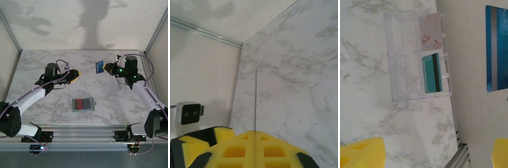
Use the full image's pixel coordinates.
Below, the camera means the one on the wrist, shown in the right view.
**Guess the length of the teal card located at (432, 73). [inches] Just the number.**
3.3

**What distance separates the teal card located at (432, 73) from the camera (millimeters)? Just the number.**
405

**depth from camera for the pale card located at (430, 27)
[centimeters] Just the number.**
42.3

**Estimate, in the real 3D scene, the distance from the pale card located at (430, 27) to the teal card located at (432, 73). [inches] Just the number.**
4.4

